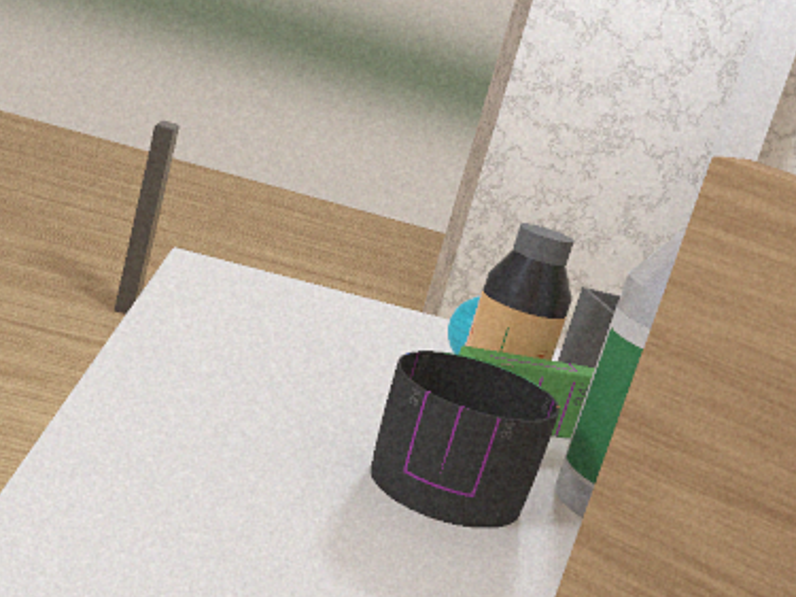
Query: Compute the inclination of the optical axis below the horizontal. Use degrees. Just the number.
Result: 15
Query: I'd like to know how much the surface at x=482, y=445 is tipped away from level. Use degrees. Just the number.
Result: 89
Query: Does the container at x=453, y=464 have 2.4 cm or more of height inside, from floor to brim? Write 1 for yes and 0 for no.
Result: 1
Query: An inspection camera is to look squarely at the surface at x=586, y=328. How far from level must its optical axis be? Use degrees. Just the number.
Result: 0
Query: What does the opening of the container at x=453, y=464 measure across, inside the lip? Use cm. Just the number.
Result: 6.9
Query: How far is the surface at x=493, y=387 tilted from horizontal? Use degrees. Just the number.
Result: 89
